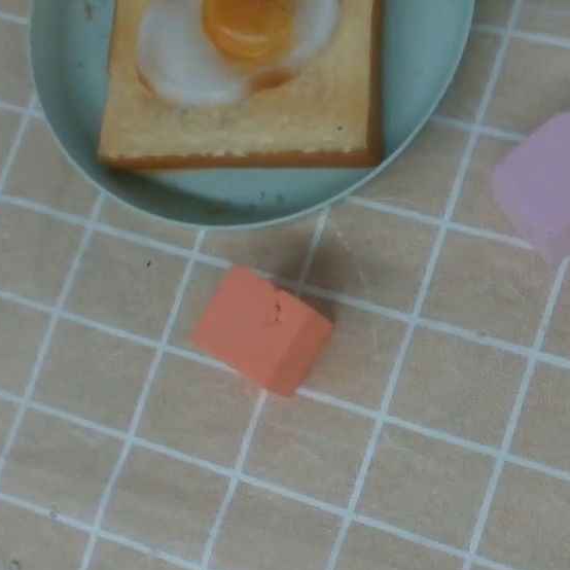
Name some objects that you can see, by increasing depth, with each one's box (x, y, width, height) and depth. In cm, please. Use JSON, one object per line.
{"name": "orange cube", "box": [190, 264, 143, 133], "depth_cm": 33.8}
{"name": "bread slice", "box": [98, 0, 291, 171], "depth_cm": 36.0}
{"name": "teal plate", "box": [29, 0, 446, 228], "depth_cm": 36.9}

